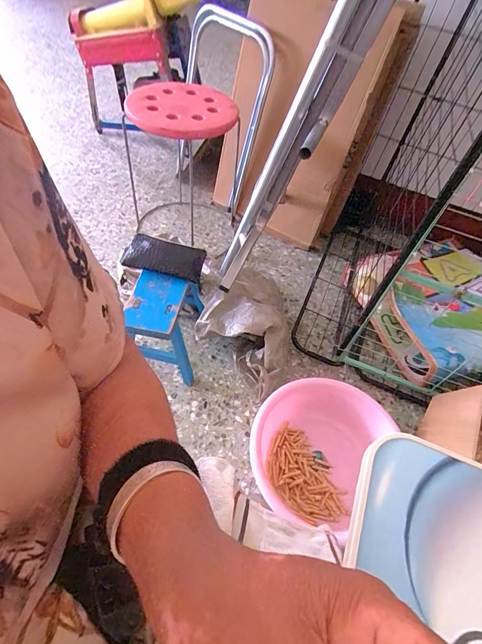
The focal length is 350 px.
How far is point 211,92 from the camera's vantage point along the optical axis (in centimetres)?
112.3

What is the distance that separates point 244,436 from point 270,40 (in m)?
1.245

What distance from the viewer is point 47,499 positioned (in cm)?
20.8

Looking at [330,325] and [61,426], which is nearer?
[61,426]

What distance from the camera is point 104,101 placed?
229.7 cm

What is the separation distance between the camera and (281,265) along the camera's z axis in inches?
53.25

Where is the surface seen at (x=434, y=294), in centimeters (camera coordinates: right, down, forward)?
(70.5, -9.9, 125.9)

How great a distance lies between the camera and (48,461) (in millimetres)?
207

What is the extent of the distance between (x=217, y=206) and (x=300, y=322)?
761mm

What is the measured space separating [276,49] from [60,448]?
1529mm

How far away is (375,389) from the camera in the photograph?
1.007m

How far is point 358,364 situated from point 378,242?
694 mm

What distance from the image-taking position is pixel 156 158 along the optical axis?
71.28 inches

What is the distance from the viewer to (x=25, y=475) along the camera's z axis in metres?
0.193

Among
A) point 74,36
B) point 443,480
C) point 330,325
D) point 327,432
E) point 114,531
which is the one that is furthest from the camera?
point 74,36

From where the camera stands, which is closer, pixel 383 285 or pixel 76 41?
pixel 383 285

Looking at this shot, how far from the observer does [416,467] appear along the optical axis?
0.320 metres

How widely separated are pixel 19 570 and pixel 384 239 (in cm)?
152.8

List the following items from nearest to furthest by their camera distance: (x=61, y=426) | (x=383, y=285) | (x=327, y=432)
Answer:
(x=61, y=426) < (x=383, y=285) < (x=327, y=432)

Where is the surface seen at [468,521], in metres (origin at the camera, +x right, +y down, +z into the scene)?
(0.194, 0.169, 0.293)

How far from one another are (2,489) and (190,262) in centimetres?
71.1

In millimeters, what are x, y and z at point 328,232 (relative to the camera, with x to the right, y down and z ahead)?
(380, -387, 1499)

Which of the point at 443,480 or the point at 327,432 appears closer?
the point at 443,480
